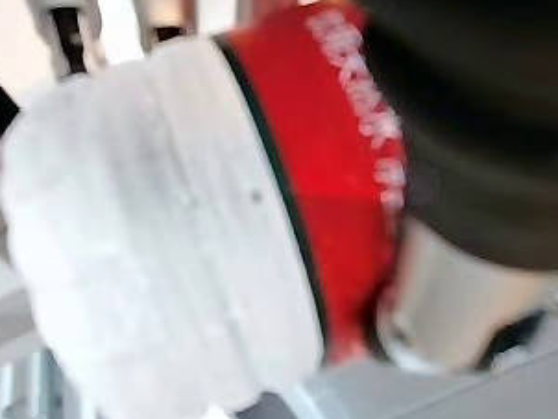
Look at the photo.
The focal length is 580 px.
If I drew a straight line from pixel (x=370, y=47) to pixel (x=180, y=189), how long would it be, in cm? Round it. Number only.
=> 4
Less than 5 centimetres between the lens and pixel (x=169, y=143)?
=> no
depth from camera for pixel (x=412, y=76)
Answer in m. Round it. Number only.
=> 0.06
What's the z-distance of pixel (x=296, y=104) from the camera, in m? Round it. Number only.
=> 0.09
